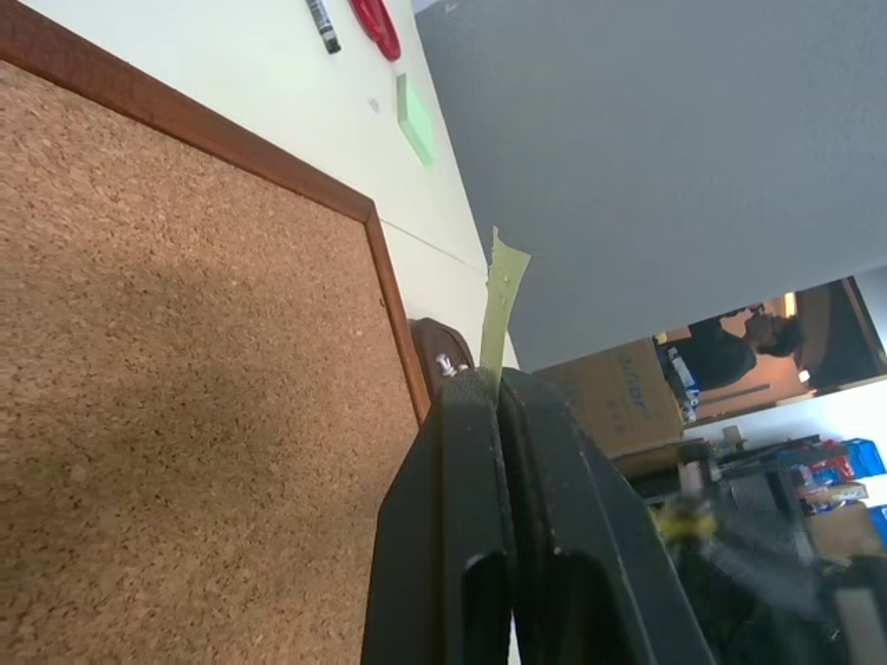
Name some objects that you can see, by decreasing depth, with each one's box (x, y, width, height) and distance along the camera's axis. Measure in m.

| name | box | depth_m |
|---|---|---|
| green sticky note pad | [396, 73, 38, 92] | 0.500 |
| black marker | [306, 0, 35, 54] | 0.373 |
| brown leather case | [410, 319, 64, 77] | 0.362 |
| cork board | [0, 62, 416, 602] | 0.159 |

